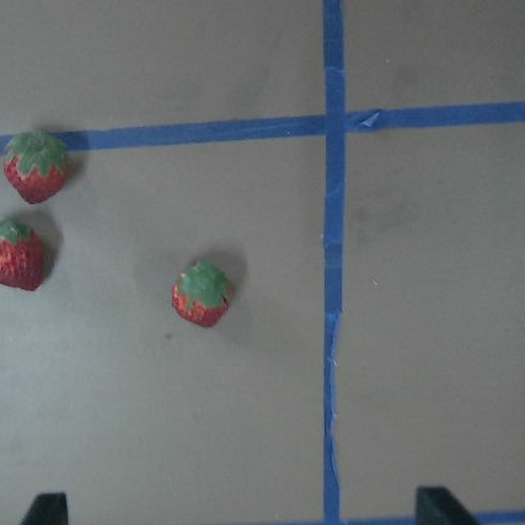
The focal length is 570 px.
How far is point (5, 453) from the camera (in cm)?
34.3
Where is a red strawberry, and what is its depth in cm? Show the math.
Location: (11, 246)
Edge pixels: (10, 221), (10, 285)
Apparent span = 285 − 221 = 64 px
Physical span ≈ 3.2 cm
Distance = focal length × physical span ÷ apparent span = 570 × 3.2 ÷ 64 = 28.5 cm
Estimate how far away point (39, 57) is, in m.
0.286
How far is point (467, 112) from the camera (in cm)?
29.2
